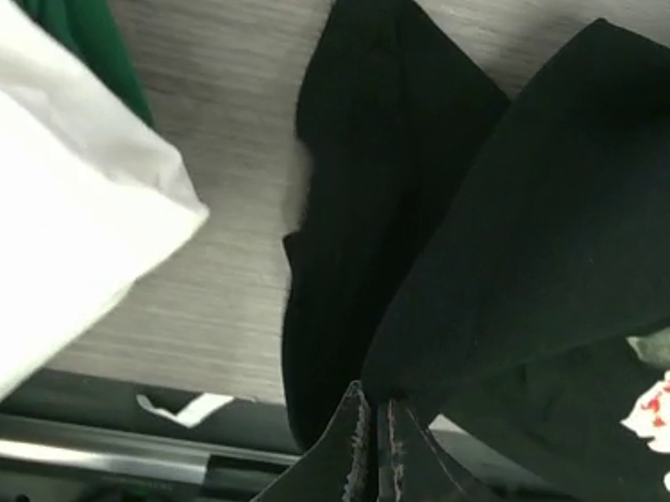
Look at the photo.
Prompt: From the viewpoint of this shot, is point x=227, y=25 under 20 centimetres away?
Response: No

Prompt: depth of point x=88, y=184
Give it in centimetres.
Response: 20 centimetres

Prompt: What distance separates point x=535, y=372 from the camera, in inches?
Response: 11 inches

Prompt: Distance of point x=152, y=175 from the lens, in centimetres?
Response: 22 centimetres

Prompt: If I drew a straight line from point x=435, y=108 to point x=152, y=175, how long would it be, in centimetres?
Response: 12 centimetres

